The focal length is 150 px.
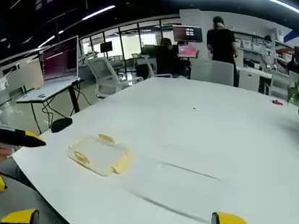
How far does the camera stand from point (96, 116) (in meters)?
0.627

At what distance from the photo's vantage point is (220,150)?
377mm

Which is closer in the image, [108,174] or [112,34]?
[108,174]

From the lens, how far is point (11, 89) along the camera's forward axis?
3671 millimetres

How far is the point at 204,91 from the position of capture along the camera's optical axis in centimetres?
88.0

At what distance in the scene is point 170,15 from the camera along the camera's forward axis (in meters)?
4.350

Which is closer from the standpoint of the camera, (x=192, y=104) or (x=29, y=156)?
(x=29, y=156)

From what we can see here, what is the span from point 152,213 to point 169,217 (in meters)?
0.032

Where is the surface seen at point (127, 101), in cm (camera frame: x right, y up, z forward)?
(-11.0, 5.2, 76.2)

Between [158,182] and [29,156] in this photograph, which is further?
[29,156]

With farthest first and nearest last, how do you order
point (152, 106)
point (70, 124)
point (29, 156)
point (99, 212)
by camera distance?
point (152, 106)
point (70, 124)
point (29, 156)
point (99, 212)

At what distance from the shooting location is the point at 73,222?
0.196 metres

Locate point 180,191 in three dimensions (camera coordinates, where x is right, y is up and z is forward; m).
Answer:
(0.066, -0.152, 0.267)

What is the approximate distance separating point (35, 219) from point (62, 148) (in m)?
0.413

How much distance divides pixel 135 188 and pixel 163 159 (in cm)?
10.8

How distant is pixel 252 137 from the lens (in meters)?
0.417

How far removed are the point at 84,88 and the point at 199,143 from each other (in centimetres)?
470.6

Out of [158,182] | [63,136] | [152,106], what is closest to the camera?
[158,182]

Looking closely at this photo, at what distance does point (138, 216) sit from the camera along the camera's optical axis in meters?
0.219

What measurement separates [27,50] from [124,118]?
5.955 m

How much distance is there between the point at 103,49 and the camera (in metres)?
4.604

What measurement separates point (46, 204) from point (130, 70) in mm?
5384

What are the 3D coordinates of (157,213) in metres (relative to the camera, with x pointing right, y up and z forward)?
(0.021, -0.174, 0.224)
